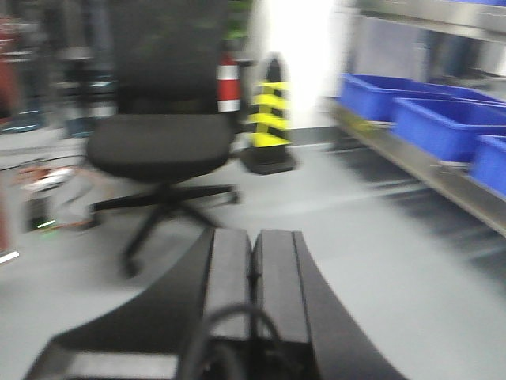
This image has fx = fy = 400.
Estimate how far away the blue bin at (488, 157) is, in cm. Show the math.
Actual size ≈ 16.4 cm
Edges: (488, 135), (488, 186)
Apparent size = 186 − 135 = 51 px
Depth = focal length × actual size ÷ apparent size = 400 × 16.4 ÷ 51 = 128.6 cm
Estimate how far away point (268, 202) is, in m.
1.89
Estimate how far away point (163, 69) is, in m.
1.65
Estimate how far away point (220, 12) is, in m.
1.63
